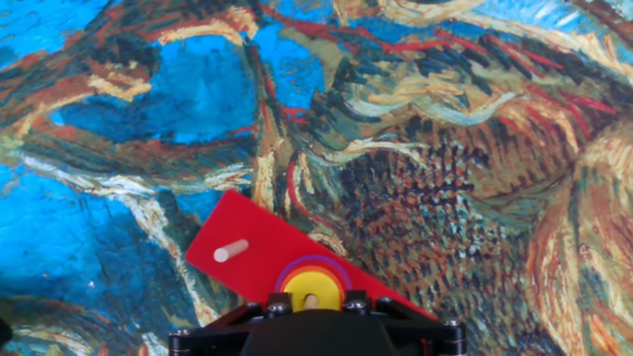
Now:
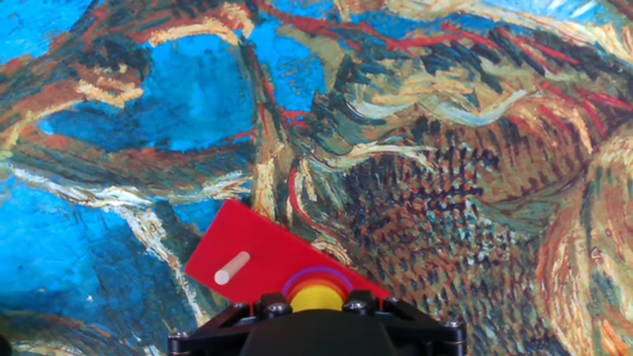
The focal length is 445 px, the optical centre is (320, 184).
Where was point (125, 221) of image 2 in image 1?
[128, 209]
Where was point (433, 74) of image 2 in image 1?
[426, 76]
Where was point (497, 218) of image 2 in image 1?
[488, 213]
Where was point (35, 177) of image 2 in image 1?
[44, 165]
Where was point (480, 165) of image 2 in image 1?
[471, 162]
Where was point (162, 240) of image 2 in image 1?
[164, 229]
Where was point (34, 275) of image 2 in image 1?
[38, 260]
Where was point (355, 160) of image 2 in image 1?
[351, 155]
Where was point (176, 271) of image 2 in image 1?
[176, 259]
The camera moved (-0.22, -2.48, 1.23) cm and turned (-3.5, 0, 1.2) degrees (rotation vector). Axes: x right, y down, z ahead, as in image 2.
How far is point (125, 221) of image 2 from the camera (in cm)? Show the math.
Same point in image 1: (128, 209)
Lens distortion: small
With the camera's turn undone = (128, 209) rotated by (3.5, 0, -1.2) degrees = (129, 186)
Parallax in y = 186 - 221 = -35 px
Pixels from centre = 186 - 184 = 2 px
Depth = (focal length * move down - pixels from centre * move ahead) / parallax = (445 * (-2.48) - 2 * 1.23) / (-35) = (-1103.6 - 2.46) / (-35) = -1106.06 / (-35) = 31.6 cm
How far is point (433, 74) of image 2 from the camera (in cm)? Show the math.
Same point in image 1: (426, 76)
Lens distortion: small
With the camera's turn undone = (426, 76) rotated by (3.5, 0, -1.2) degrees = (425, 44)
Parallax in y = 44 - 74 = -30 px
Pixels from centre = 44 - 184 = -140 px
Depth = (focal length * move down - pixels from centre * move ahead) / parallax = (445 * (-2.48) - (-140) * 1.23) / (-30) = (-1103.6 - (-172.2)) / (-30) = -931.4 / (-30) = 31.0 cm
